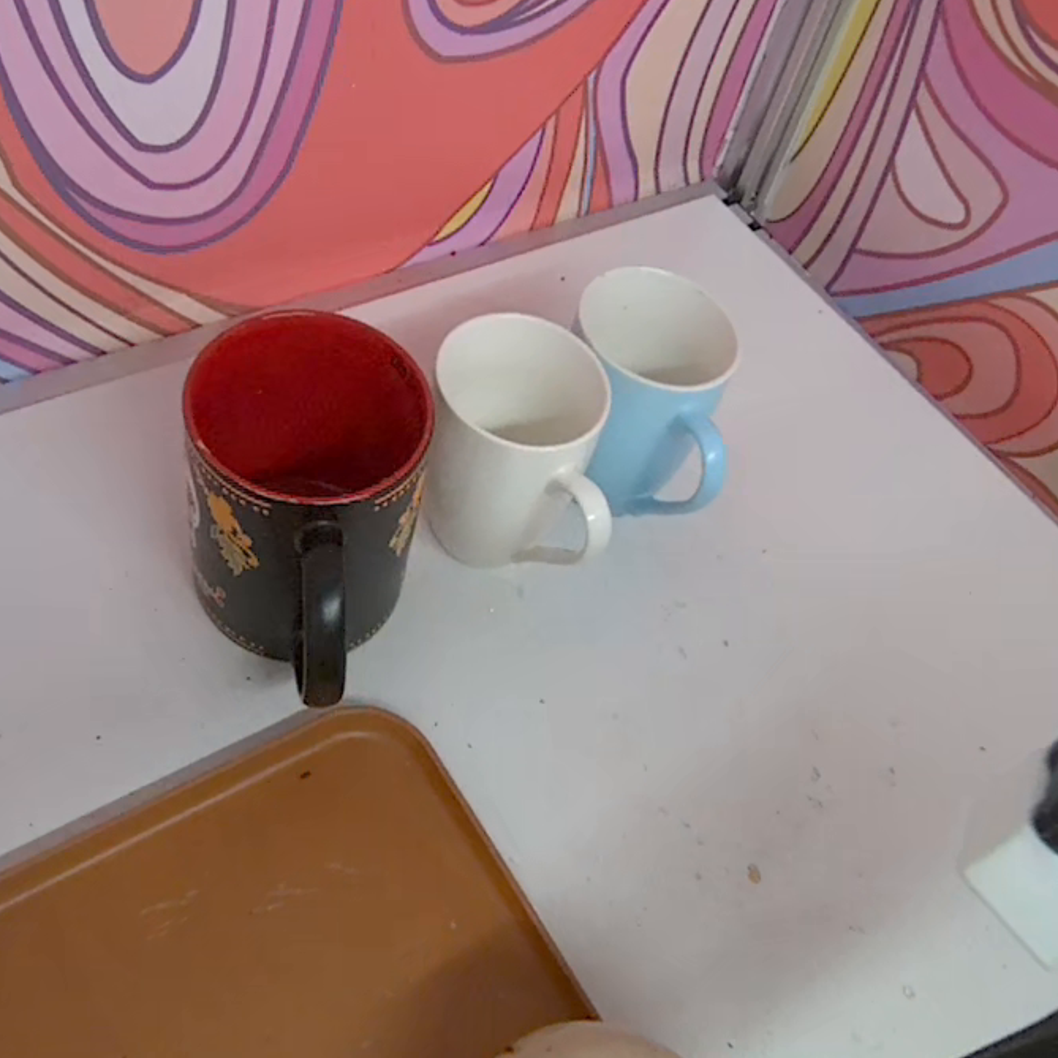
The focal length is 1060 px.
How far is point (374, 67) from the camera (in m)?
0.587
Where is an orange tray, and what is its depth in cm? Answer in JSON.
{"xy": [228, 995], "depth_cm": 40.6}
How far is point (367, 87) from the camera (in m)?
0.592
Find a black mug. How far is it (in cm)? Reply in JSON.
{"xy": [302, 396], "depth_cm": 49.2}
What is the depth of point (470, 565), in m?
0.547
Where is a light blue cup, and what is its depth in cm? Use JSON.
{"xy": [660, 336], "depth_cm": 54.6}
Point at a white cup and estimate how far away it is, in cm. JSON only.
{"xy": [522, 389], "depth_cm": 53.3}
